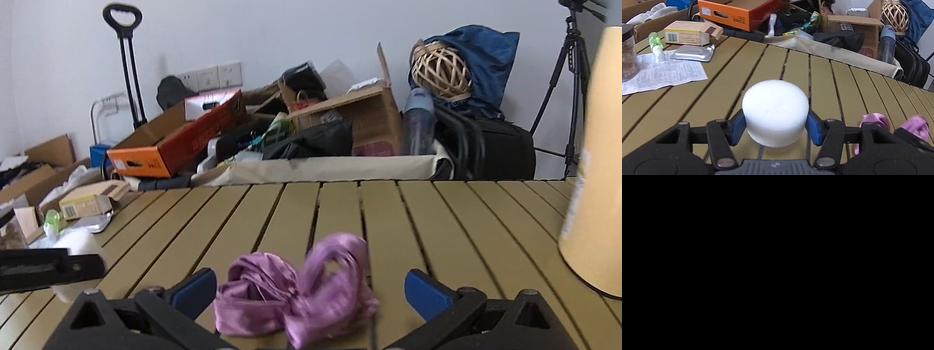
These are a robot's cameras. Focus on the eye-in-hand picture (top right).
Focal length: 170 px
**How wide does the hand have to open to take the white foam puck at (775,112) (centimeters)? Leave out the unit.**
5.1

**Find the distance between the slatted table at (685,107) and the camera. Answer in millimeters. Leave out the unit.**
231

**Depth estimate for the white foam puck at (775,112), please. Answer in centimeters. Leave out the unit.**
12.4

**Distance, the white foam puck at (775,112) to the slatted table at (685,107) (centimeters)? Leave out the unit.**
17.6

